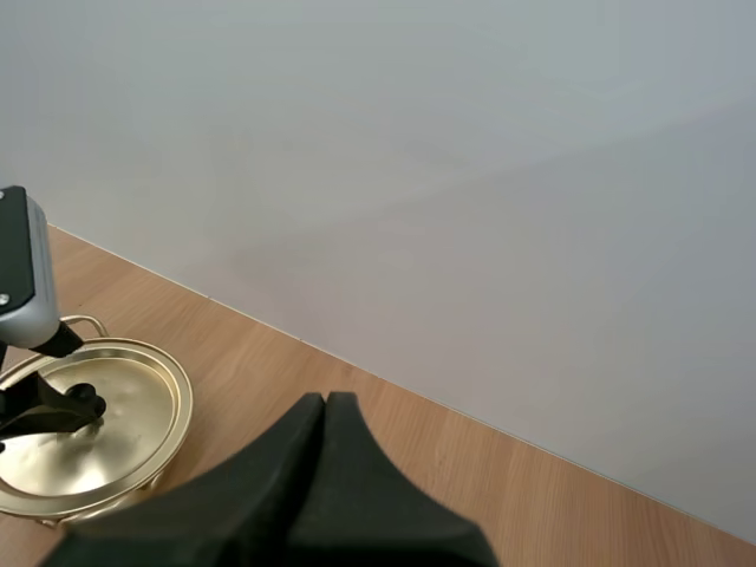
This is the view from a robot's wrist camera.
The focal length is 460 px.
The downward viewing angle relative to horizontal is 40°.
